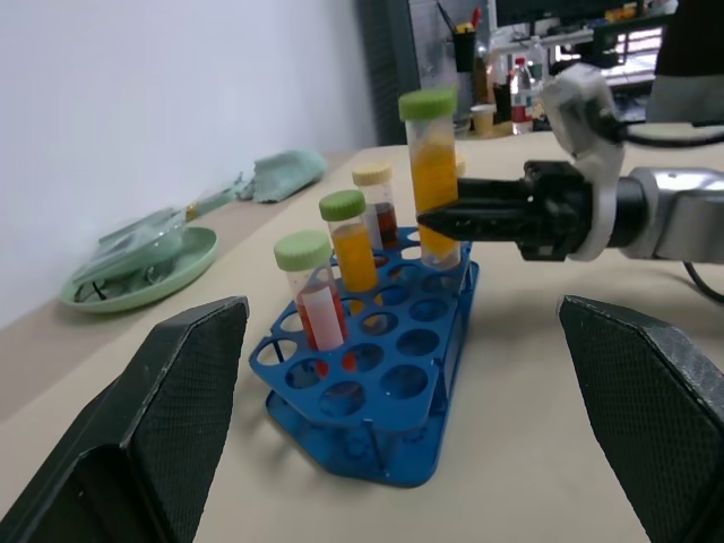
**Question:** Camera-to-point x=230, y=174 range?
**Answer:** approximately 33.5 inches

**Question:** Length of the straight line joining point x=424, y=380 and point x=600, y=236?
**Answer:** approximately 5.5 inches

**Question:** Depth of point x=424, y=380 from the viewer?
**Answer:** approximately 9.9 inches

